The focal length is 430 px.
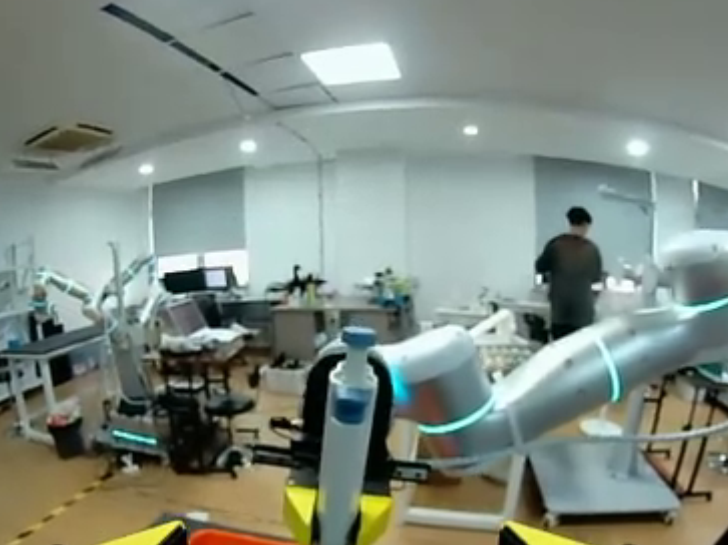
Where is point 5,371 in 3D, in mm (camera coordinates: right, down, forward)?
(-2873, 598, 2460)

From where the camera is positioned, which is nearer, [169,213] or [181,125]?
[181,125]

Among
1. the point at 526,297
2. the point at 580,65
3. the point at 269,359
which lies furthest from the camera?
the point at 526,297

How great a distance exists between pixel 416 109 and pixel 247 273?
3.207 meters

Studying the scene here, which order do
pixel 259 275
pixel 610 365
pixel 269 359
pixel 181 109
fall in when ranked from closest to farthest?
1. pixel 610 365
2. pixel 181 109
3. pixel 269 359
4. pixel 259 275

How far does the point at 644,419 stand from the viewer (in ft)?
9.262

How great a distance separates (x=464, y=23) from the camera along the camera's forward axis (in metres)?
2.196

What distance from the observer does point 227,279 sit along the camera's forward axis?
542.0 centimetres

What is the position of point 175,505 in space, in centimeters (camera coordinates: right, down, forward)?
(-97.7, 116.0, 178.8)

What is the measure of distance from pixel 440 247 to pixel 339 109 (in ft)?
7.260

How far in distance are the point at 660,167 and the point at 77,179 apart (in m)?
7.091

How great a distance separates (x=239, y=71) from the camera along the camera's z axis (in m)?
2.767

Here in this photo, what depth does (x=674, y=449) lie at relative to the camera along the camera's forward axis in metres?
2.284

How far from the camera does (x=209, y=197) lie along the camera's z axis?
5702mm

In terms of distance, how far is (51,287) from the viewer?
13.673 feet

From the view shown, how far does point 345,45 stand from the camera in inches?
99.96

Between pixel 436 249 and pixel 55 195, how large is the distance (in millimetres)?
4754

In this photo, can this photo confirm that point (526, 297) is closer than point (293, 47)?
No

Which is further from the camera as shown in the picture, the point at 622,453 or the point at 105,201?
the point at 105,201

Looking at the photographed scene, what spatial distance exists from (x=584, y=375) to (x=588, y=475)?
2054mm

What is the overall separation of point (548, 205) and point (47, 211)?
6.055 m

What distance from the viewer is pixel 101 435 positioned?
7.685ft

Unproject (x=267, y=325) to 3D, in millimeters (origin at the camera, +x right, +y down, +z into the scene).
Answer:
(-1179, 636, 5120)
